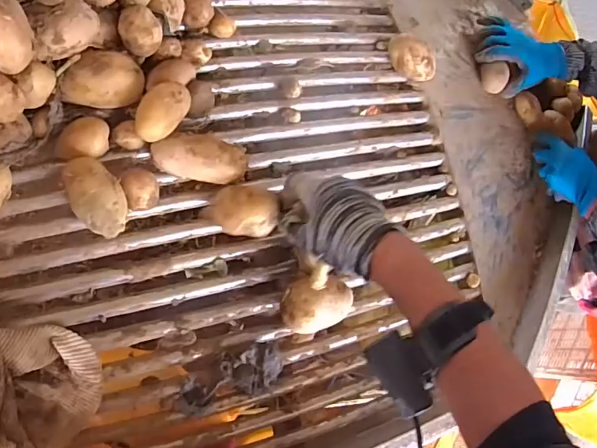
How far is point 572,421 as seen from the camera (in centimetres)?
133.4

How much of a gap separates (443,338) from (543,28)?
3.193 ft

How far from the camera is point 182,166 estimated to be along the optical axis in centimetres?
47.5

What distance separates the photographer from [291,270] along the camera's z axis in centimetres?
54.7

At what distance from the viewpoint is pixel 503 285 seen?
0.67m

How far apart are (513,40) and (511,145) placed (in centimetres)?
17.1

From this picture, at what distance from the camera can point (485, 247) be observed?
670 millimetres

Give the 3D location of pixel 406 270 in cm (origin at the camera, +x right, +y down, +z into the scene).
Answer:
(9.4, 3.7, 41.0)

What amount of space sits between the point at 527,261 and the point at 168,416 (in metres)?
0.57

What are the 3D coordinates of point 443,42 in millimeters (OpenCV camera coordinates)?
(256, -289, 747)

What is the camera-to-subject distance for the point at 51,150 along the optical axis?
1.441ft

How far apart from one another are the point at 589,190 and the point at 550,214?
0.408 feet

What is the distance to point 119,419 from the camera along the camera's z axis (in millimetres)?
429

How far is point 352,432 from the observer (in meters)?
0.54

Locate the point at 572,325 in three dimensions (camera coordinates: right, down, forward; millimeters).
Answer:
(970, 305, 1466)

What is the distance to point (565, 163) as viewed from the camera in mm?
684
